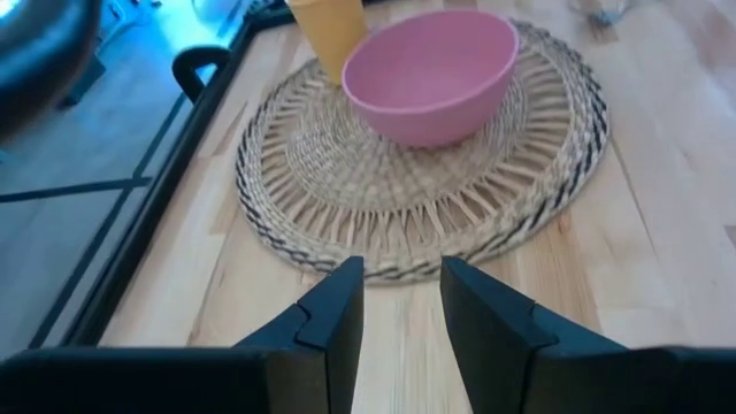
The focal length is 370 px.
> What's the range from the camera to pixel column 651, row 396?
3.7 cm
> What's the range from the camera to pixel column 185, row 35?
312.0 cm
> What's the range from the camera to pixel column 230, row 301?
32.2 cm
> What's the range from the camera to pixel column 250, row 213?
37.1 cm
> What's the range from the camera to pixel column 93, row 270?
167.7 cm
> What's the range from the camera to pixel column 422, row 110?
27.5 cm
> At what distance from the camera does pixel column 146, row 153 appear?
215.8 cm
